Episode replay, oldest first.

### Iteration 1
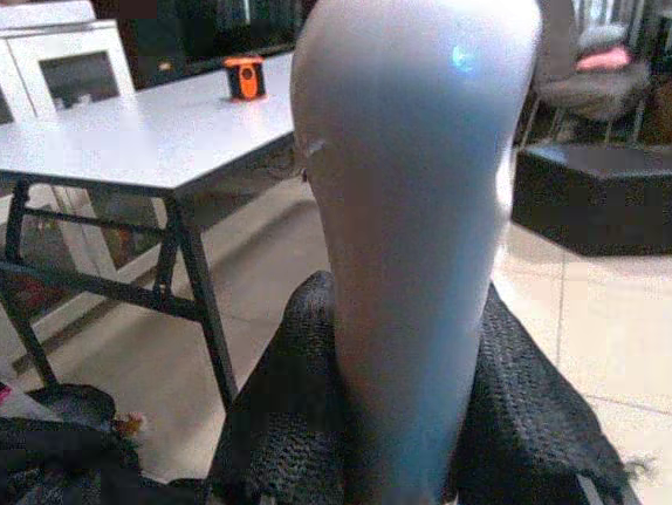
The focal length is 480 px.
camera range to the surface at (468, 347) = 61 millimeters
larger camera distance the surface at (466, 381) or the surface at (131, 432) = the surface at (131, 432)
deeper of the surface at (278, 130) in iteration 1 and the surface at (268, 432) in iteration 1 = the surface at (278, 130) in iteration 1
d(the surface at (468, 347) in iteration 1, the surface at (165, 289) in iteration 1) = 729 millimeters

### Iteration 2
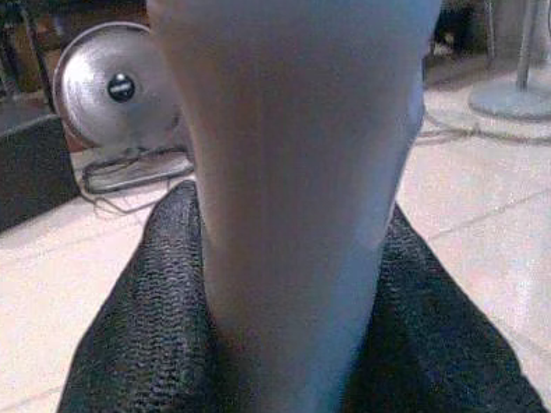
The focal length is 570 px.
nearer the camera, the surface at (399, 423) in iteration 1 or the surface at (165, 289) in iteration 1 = the surface at (399, 423) in iteration 1
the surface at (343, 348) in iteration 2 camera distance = 65 millimeters
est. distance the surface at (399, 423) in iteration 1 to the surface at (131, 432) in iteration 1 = 1086 millimeters
